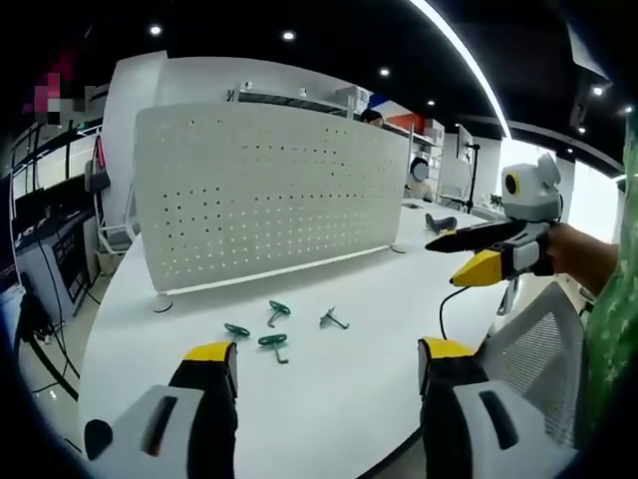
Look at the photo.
Question: Which is further off, the T-shaped hook at [274, 343] or the white desk at [329, 399]?
Answer: The T-shaped hook

Question: Quick one: depth of point [282, 276]? Use centimetres.
Answer: 47.8 cm

Question: Compare point [498, 181] with point [304, 350]: which one is closer to the camera?
Answer: Point [304, 350]

Question: Give me the direct distance from the white desk at [329, 399] to the T-shaped hook at [274, 343]. Use centimetres.
Answer: 11.9 cm

Question: Say which is more distant from the camera: point [243, 306] or point [328, 126].
Answer: Point [328, 126]

